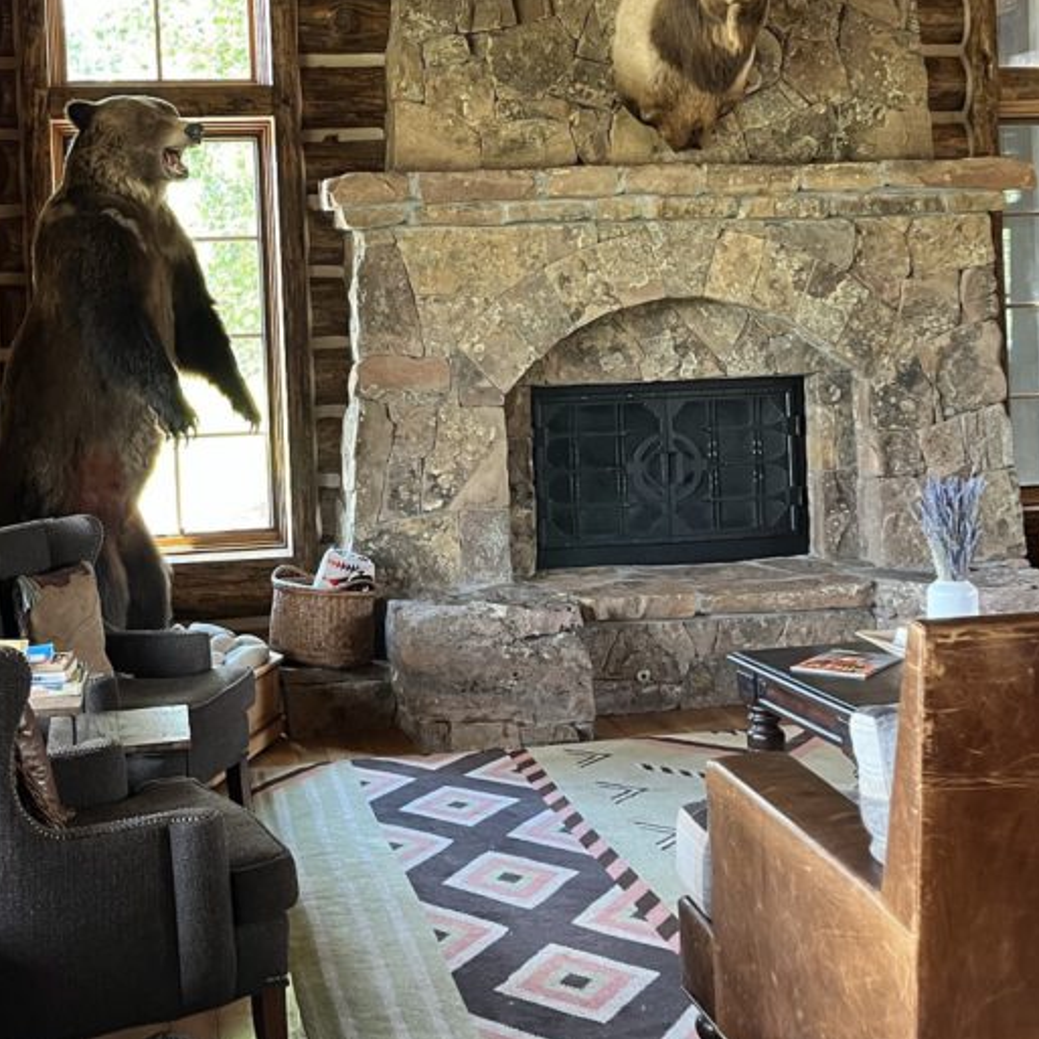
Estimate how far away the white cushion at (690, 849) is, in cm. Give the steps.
Opposite edges: (697, 801), (701, 911)
Physical span ≈ 20.6 cm
Span in the image = √((701 − 697)² + (911 − 801)²) = 110 px
Focal length ≈ 1510 px
Distance = focal length × physical span ÷ span in the image = 1510 × 20.6 ÷ 110 = 282.8 cm
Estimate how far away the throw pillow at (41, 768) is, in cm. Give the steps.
Opposite edges: (26, 709), (61, 827)
Physical span ≈ 22.3 cm
Span in the image = √((61 − 26)² + (827 − 709)²) = 123 px
Distance = focal length × physical span ÷ span in the image = 1510 × 22.3 ÷ 123 = 273.8 cm
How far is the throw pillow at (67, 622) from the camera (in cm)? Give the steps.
Opposite edges: (75, 568), (92, 678)
Physical span ≈ 29.1 cm
Span in the image = √((92 − 75)² + (678 − 568)²) = 111 px
Distance = focal length × physical span ÷ span in the image = 1510 × 29.1 ÷ 111 = 395.9 cm
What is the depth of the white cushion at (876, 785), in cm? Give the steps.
Opposite edges: (878, 708), (878, 862)
Physical span ≈ 22.0 cm
Span in the image = 862 − 708 = 154 px
Distance = focal length × physical span ÷ span in the image = 1510 × 22.0 ÷ 154 = 215.7 cm
